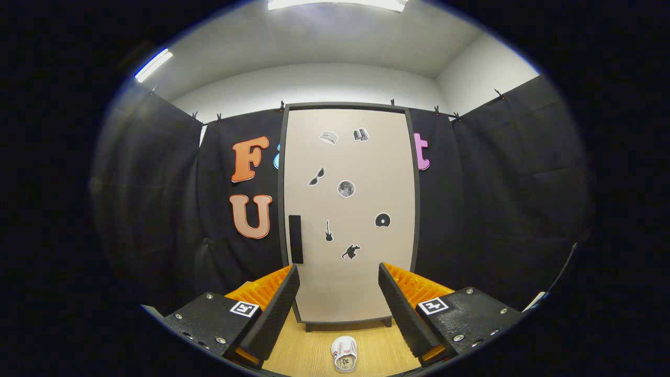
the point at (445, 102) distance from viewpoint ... 1104 millimeters
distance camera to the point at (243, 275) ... 890 millimeters
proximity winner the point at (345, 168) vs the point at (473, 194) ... the point at (345, 168)
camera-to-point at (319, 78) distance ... 1080 millimeters
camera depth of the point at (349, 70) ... 1108 millimeters
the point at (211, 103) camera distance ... 985 millimeters
